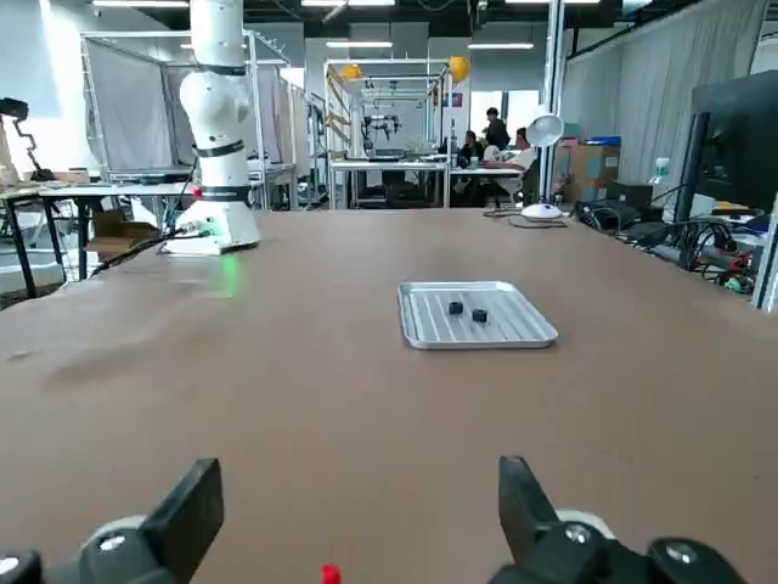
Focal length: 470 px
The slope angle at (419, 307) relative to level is 2 deg.
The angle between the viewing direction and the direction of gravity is 72 deg.
